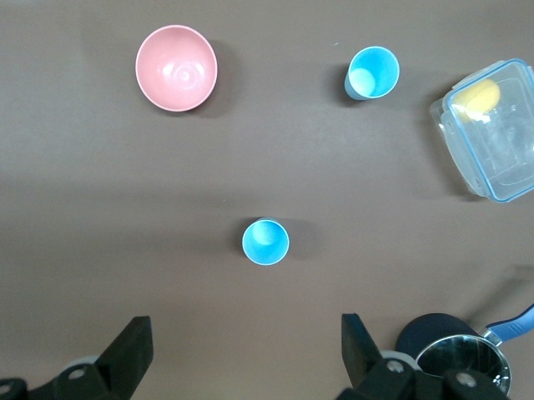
- Width across the pink bowl, please.
- 13.6 centimetres
